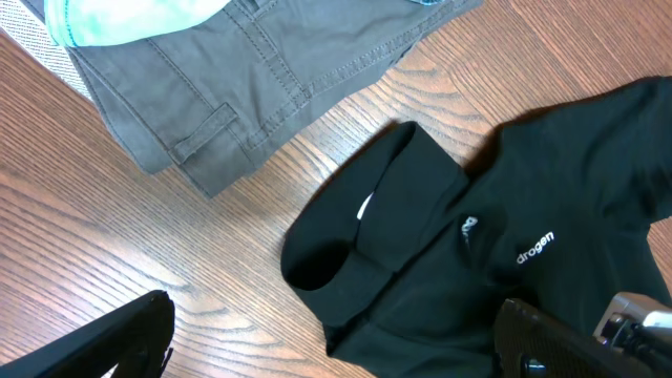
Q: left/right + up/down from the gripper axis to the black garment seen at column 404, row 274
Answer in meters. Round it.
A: Go 0.06 m right and 0.13 m down.
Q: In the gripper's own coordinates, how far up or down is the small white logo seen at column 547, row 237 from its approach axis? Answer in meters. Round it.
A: It's 0.13 m down in the gripper's frame.
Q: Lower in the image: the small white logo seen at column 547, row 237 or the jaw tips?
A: In the image, the jaw tips appear lower than the small white logo seen at column 547, row 237.
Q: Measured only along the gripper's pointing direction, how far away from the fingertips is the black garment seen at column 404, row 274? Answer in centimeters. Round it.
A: 17 cm along the approach axis.
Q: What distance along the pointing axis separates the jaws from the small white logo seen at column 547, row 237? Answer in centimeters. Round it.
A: 22 cm in the pointing direction.
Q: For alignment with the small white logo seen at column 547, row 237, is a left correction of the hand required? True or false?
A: False.
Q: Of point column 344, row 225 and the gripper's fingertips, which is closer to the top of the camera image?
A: Point column 344, row 225 is closer to the top edge than the gripper's fingertips.
